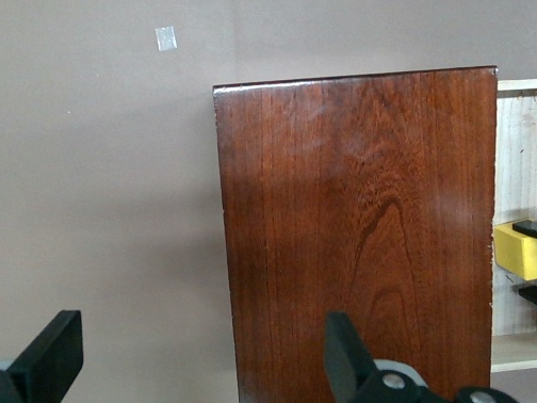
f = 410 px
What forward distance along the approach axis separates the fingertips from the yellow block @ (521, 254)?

~11.0 inches.

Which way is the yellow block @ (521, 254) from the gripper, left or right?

Right.

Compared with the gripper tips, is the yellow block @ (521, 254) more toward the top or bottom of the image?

Top.

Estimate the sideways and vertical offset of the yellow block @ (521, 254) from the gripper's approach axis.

12.9 inches to the right and 2.3 inches down.

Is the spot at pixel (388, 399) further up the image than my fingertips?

No.

